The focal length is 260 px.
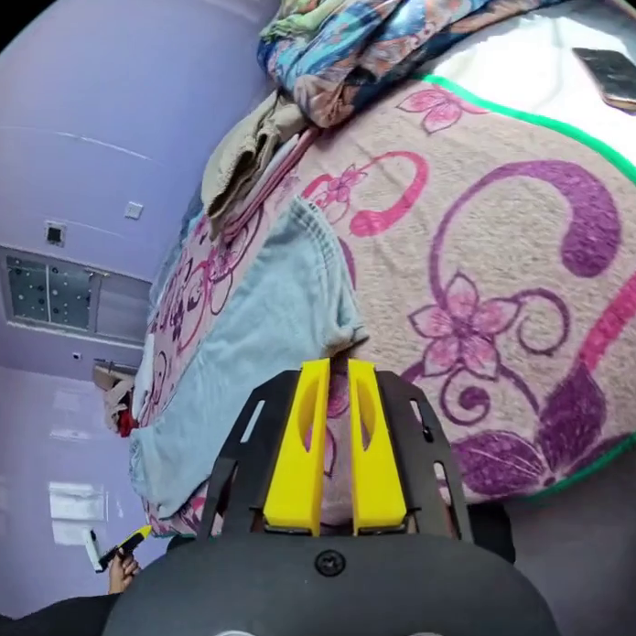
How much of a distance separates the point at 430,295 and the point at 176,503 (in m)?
0.680

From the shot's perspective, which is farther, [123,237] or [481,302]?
[123,237]

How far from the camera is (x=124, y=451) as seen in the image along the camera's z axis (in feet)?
6.406

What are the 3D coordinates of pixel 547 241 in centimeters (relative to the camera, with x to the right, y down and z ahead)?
(13.7, -5.4, 11.9)

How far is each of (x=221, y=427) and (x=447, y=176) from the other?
421 mm

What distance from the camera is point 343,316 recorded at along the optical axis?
0.226 meters

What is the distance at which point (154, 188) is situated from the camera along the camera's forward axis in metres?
1.236

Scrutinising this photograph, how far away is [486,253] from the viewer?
0.150 meters

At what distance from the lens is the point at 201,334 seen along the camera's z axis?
545 mm

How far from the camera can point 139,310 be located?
1.846 m

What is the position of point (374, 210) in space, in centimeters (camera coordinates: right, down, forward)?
(5.5, -10.9, 25.2)

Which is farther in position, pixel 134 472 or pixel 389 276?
pixel 134 472

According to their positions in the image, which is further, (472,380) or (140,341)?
(140,341)

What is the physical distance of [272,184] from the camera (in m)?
0.463

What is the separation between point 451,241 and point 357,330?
10.1cm

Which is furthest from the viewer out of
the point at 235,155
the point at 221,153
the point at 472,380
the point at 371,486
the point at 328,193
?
the point at 221,153

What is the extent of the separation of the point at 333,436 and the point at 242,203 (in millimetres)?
459

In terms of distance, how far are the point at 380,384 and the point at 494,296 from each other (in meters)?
0.103

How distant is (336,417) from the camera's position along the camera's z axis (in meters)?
0.211

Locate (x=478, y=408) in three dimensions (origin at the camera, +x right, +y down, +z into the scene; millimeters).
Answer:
(98, 52, 133)

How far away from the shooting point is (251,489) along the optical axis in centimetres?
6.0

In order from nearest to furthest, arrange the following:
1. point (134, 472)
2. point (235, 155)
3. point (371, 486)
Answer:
point (371, 486) → point (235, 155) → point (134, 472)

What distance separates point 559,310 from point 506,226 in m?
0.066
